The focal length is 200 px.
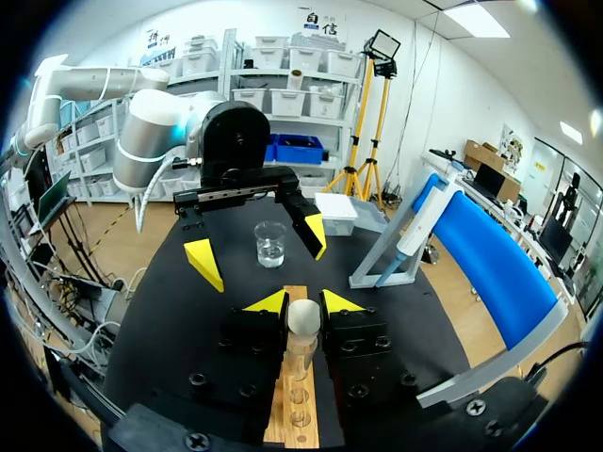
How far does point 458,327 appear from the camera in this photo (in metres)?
0.988

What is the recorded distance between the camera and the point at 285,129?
82.22 inches

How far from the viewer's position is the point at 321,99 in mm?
1434

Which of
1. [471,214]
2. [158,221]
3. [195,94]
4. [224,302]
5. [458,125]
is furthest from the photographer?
[458,125]

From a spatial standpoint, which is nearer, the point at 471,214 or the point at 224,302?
the point at 471,214

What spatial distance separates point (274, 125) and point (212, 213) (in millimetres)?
1814

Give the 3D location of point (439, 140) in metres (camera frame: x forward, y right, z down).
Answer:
(2.202, 1.913, -1.140)

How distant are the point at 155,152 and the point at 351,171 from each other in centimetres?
165.2

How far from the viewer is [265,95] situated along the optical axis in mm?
1504

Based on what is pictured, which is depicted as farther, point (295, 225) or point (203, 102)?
point (203, 102)

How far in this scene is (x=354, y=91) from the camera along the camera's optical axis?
5.559ft

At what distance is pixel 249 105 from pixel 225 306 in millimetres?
333

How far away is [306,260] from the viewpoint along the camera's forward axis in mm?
458

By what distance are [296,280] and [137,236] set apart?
192.4 centimetres

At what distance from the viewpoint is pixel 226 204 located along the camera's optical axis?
20.0 centimetres

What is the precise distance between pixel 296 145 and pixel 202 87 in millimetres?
1264

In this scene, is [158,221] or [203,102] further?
[158,221]

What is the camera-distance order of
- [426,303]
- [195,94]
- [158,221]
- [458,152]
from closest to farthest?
[426,303] < [195,94] < [158,221] < [458,152]

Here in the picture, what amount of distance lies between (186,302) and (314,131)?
2.180 meters

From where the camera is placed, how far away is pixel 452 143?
2220 millimetres

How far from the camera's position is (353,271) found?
1.434 feet

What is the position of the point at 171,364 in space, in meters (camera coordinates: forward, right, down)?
(0.203, -0.219, 0.237)

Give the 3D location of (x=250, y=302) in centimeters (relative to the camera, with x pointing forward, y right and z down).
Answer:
(34.5, -10.5, 15.6)
